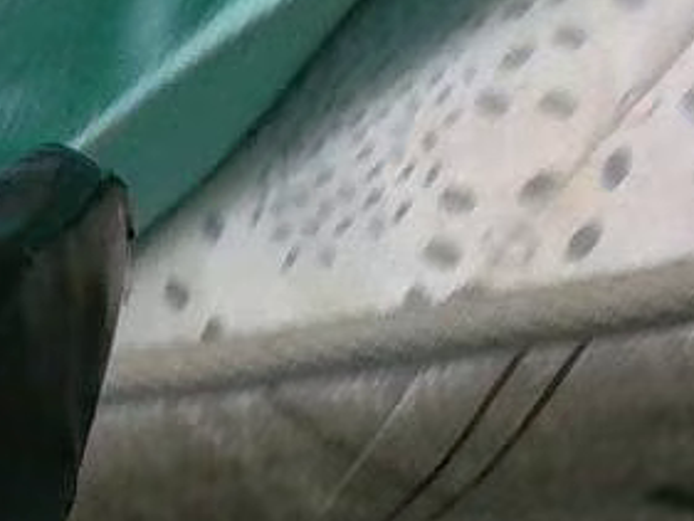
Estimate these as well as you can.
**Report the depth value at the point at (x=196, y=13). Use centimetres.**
About 23.8cm.

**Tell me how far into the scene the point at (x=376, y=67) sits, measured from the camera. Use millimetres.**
It's 236mm away.

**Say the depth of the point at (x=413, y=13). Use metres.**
0.238m or so.

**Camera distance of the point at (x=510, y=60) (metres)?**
Looks like 0.222m.

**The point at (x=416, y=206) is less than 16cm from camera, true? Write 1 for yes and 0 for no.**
0

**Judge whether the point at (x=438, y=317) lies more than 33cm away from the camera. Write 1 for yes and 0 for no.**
0

